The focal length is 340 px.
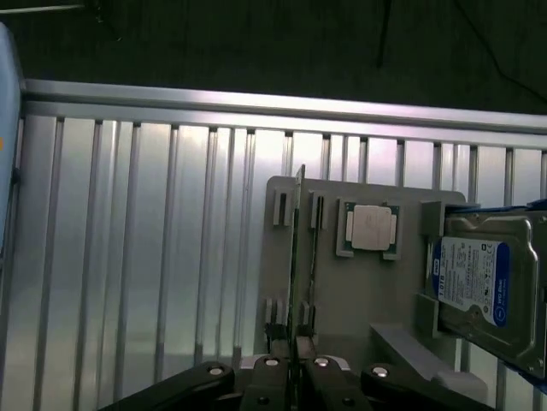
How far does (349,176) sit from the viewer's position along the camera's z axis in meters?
0.353

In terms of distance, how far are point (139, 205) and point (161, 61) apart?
1.032 meters

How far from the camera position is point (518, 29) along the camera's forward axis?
4.152ft

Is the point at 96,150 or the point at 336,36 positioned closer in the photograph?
the point at 96,150

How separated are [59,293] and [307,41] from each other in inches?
46.24

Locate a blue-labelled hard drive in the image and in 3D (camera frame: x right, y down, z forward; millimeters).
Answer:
(483, 287), at (158, 58, 251)

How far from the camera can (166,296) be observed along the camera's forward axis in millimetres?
342

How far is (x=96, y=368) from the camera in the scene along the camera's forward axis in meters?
0.338

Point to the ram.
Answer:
(297, 258)

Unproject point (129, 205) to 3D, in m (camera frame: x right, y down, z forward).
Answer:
(-0.148, -0.005, 0.346)

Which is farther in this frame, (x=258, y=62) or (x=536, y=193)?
(x=258, y=62)

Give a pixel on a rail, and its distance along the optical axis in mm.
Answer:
(257, 102), 353 mm

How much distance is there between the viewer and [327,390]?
0.293 feet

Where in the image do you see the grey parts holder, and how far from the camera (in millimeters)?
(342, 292), 340 millimeters

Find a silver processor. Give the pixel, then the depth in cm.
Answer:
(369, 226), 33.0 cm

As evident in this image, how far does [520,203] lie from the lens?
0.357m

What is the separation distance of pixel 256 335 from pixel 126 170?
0.707 ft

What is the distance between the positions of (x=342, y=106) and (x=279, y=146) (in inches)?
3.13

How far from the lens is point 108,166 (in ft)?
1.138

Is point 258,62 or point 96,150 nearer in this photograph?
point 96,150

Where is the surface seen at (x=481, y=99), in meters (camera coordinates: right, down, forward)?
(0.774, -0.406, 1.235)

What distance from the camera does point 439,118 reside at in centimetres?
35.7
